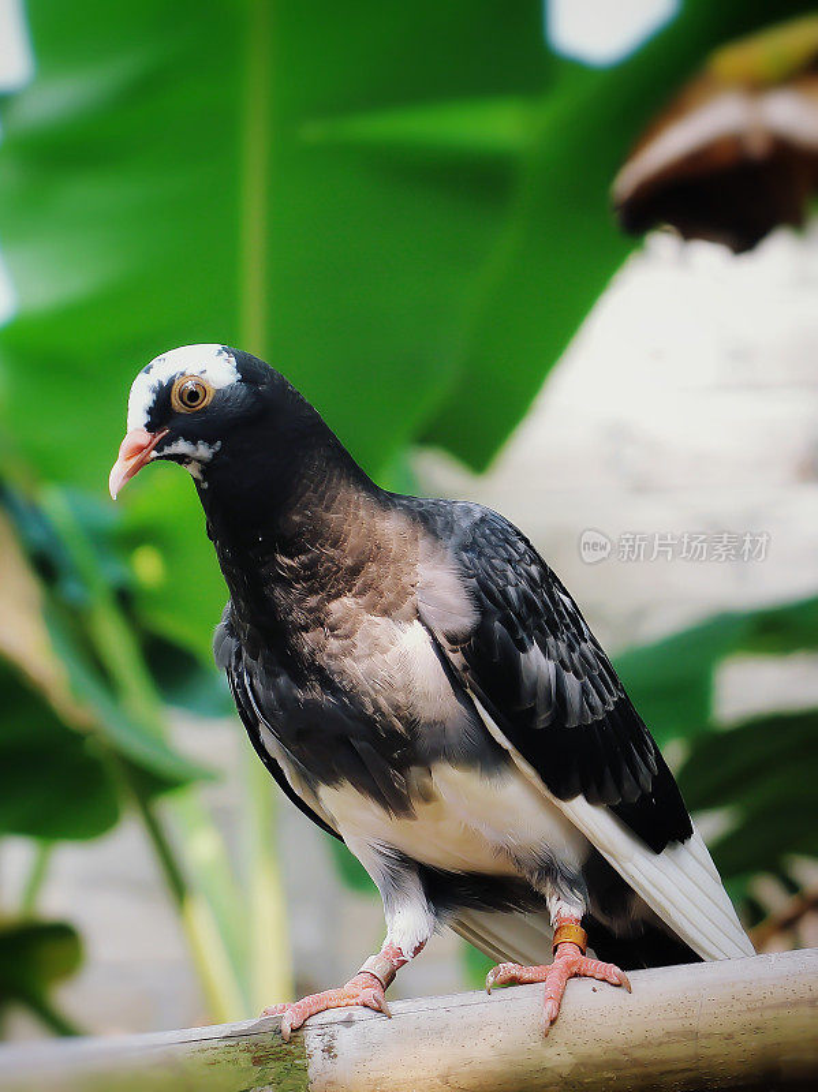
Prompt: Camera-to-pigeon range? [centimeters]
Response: About 61.1 cm.

